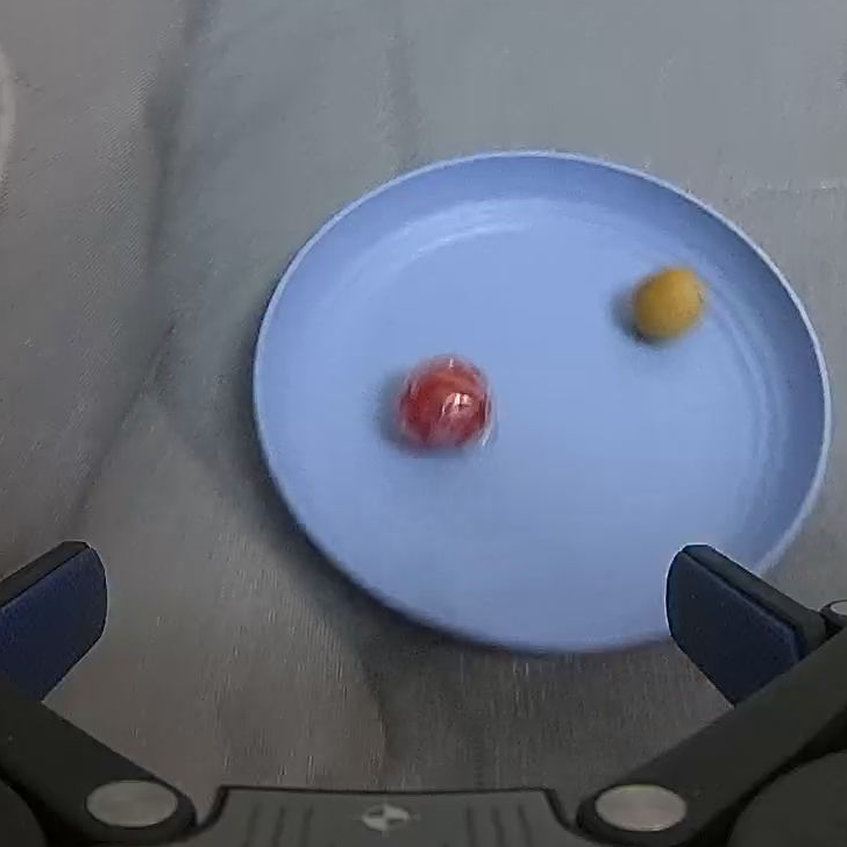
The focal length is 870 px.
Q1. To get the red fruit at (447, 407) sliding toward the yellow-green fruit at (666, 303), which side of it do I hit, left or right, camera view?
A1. left

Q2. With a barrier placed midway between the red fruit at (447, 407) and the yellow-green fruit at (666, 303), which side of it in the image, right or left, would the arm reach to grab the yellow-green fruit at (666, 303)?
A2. right

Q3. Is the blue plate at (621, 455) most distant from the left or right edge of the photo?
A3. left

